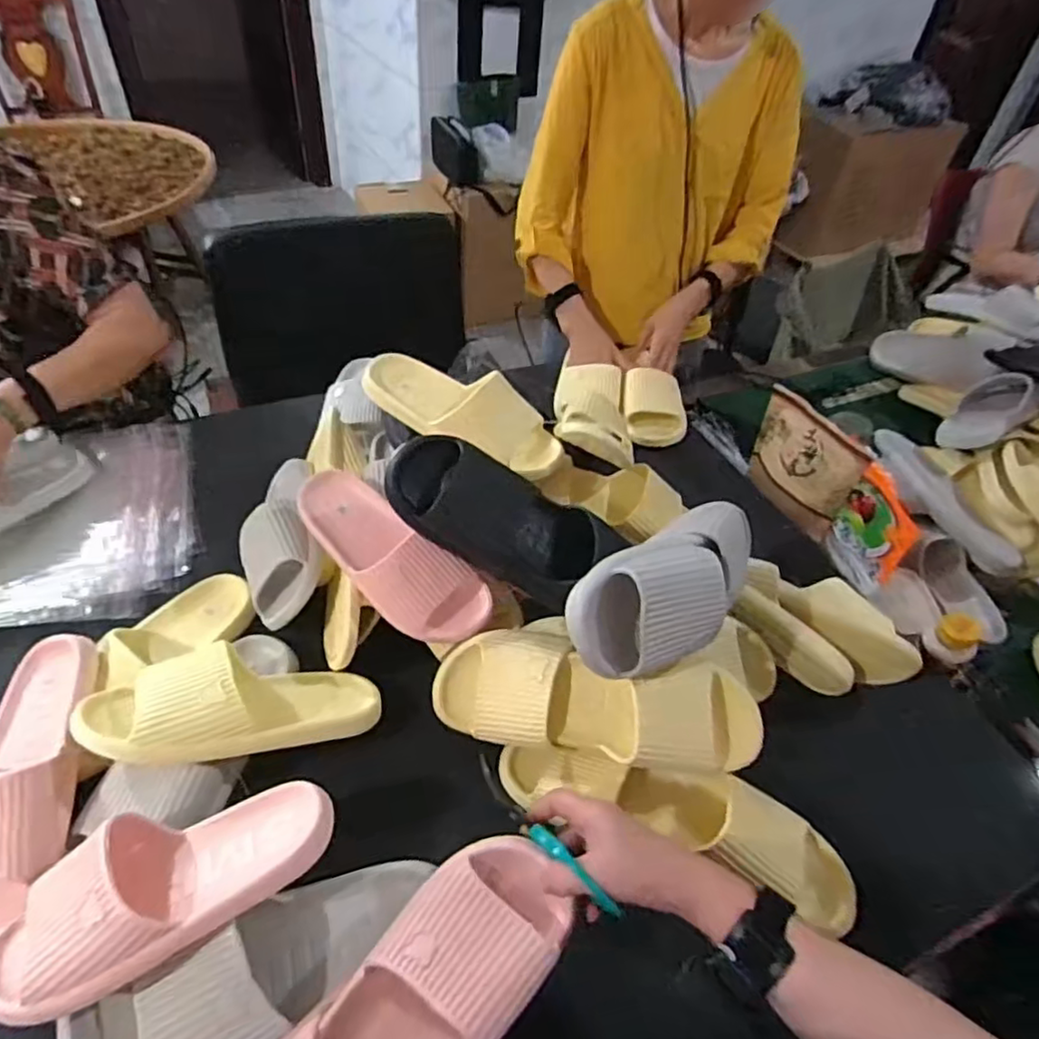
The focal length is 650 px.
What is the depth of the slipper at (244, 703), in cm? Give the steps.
Edges: (71, 726), (374, 683)
Real span across the line of sight ≈ 28.8 cm
Span in pixels = √((374 − 71)² + (726 − 683)²) = 306 px
Depth = focal length × real span ÷ span in pixels = 650 × 28.8 ÷ 306 = 61.2 cm
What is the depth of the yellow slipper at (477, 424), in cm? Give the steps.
Edges: (365, 370), (564, 455)
Real span across the line of sight ≈ 26.7 cm
Span in pixels = √((564 − 365)² + (455 − 370)²) = 216 px
Depth = focal length × real span ÷ span in pixels = 650 × 26.7 ÷ 216 = 80.3 cm
